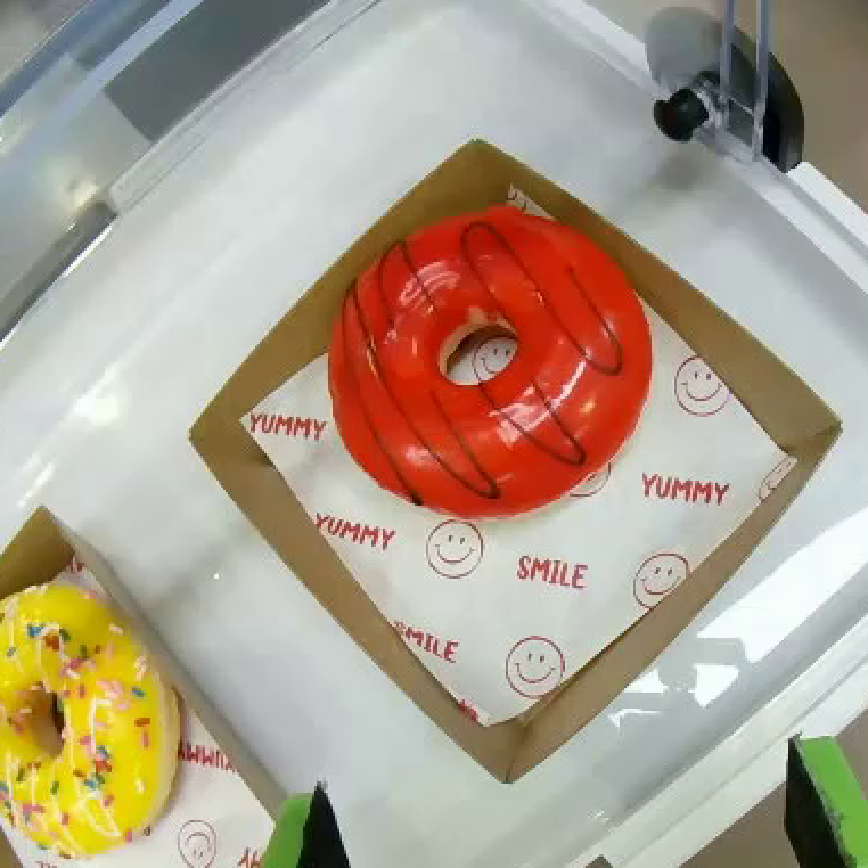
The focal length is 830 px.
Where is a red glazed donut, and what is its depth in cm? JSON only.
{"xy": [500, 445], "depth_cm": 21.3}
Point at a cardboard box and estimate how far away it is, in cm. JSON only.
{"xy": [475, 178], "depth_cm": 23.9}
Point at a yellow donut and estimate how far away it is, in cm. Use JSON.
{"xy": [80, 791], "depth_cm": 22.1}
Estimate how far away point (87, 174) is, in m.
0.260
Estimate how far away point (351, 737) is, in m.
0.245
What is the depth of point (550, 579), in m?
0.234
